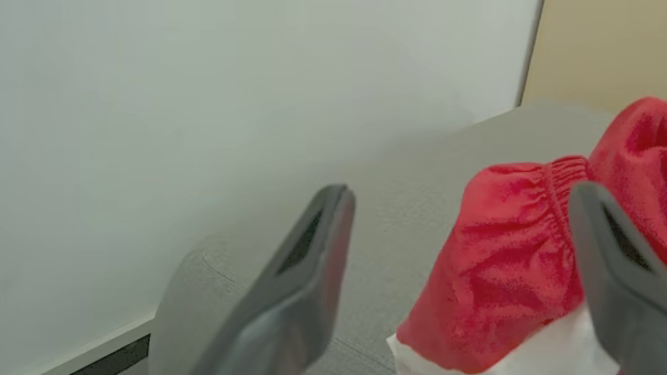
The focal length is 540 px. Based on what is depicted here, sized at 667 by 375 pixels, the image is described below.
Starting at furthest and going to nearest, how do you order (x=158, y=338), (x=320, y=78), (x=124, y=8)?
(x=320, y=78)
(x=124, y=8)
(x=158, y=338)

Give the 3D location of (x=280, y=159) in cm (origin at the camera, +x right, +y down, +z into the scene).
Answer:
(-8.5, -4.9, 95.9)

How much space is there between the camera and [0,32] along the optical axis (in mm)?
591

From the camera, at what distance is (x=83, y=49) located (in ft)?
2.152

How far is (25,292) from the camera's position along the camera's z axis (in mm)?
711

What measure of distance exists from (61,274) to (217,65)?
32.9 centimetres

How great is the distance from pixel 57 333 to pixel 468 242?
2.313 feet

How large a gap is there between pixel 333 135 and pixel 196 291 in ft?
1.762

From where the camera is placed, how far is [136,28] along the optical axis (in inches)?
27.19

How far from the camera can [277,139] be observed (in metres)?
0.937

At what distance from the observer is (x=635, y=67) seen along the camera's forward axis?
4.179 feet

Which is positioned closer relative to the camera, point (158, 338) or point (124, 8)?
point (158, 338)

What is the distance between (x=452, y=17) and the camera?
1212mm

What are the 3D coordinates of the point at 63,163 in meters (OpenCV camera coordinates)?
(-0.305, -0.029, 0.688)

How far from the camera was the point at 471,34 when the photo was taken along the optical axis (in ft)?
4.276

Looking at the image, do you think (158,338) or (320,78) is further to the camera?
(320,78)

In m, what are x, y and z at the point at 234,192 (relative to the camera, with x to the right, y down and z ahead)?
(-0.151, 0.007, 0.908)

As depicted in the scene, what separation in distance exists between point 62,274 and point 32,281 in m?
0.033

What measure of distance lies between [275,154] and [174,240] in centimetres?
21.0

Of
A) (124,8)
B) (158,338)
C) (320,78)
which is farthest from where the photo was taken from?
(320,78)

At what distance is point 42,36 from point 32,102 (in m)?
0.070

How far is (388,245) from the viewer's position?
564 mm
